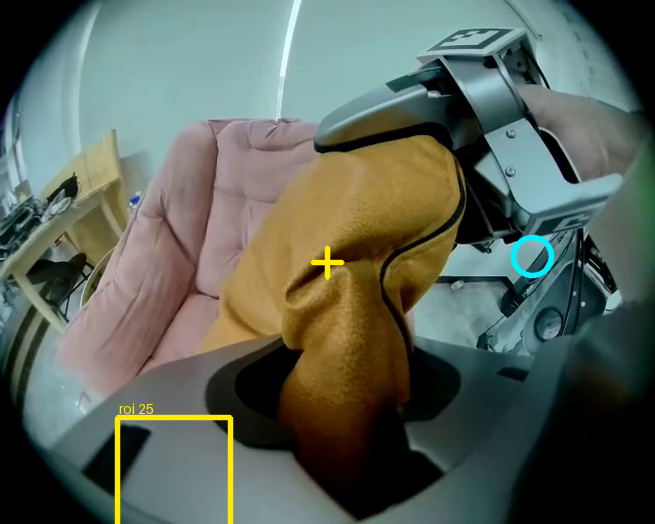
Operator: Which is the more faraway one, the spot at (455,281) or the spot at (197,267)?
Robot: the spot at (455,281)
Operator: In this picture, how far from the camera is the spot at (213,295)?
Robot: 35.7 centimeters
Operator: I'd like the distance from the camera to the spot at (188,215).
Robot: 31.6 centimeters
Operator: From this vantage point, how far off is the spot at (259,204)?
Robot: 38.9 centimeters
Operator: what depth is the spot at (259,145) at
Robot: 32.5 centimeters
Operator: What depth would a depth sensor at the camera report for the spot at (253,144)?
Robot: 32.3 centimeters
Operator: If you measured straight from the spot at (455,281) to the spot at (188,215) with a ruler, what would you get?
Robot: 174.0 centimeters
